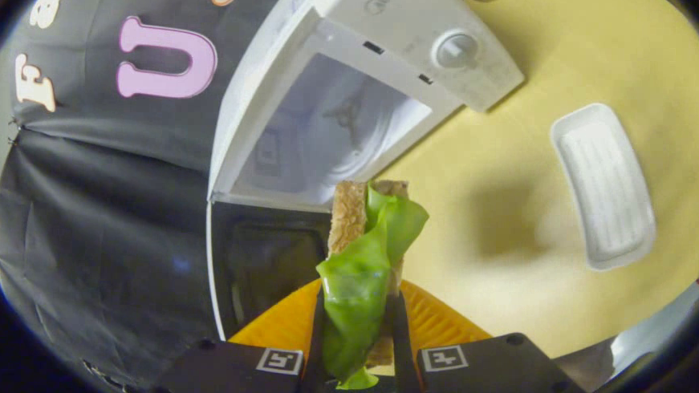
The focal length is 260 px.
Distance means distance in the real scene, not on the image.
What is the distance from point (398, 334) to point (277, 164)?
1.438ft

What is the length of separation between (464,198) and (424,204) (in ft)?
0.213

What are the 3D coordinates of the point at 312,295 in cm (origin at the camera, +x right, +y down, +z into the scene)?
(-1.9, 5.7, 12.1)

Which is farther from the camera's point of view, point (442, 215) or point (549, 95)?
point (442, 215)

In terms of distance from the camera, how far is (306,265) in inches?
16.46

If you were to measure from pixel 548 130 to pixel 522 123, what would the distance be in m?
0.037

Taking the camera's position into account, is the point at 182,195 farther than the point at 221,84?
Yes

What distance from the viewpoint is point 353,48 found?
0.194 metres

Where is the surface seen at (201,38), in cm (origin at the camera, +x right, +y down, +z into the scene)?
(-35.2, -40.7, 41.1)

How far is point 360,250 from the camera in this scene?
0.114 meters

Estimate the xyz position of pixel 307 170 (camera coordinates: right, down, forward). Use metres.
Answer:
(-0.082, -0.057, 0.501)

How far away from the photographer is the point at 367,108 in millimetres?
396

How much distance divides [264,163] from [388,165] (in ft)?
0.741

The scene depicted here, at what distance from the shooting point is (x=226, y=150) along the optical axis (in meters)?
0.299

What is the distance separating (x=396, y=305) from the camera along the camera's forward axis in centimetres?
11.0

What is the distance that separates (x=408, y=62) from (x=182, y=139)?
83.0cm

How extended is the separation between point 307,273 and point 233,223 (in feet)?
0.502

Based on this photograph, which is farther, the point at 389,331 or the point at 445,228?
the point at 445,228

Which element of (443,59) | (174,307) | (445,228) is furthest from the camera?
(174,307)

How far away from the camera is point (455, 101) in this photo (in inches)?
11.34

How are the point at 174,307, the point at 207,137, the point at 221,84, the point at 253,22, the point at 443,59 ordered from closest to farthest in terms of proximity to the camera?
the point at 443,59, the point at 253,22, the point at 221,84, the point at 207,137, the point at 174,307

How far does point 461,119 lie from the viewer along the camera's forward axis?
31.5cm

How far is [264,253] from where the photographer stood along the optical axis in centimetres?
38.9
